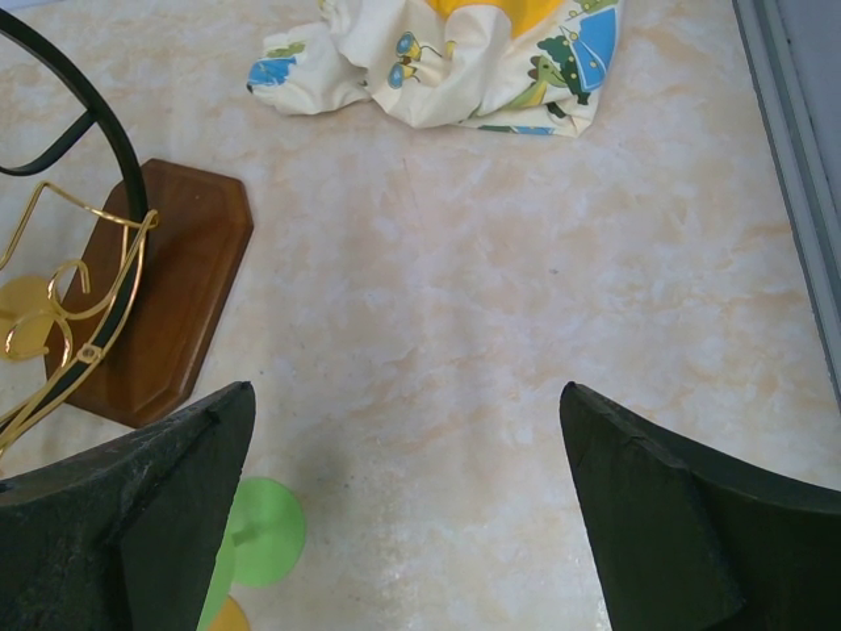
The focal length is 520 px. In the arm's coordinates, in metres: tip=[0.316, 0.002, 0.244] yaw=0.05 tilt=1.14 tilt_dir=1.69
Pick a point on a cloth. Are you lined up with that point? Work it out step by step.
Cloth: at (518, 66)
Going straight down, the gripper lands at: (459, 429)
Offset right in the image ≈ 0.051 m
Offset up in the image ≈ 0.258 m
Image right, in the arm's axes = (cos(yaw), sin(yaw)) = (cos(0.05), sin(0.05)) = (0.999, 0.050)
Image up, in the arm's axes = (-sin(yaw), cos(yaw)) = (-0.050, 0.999)
Move = offset right × image right + offset up × image up = 0.051 × (0.999, 0.050) + 0.258 × (-0.050, 0.999) = (0.038, 0.260) m
Goal = tip + move = (0.316, 0.002) + (0.038, 0.260) = (0.354, 0.262) m
Length of the move = √(0.038² + 0.260²) = 0.263 m
Lined up (within 0.02 m)? 0.263 ≥ 0.02, so no
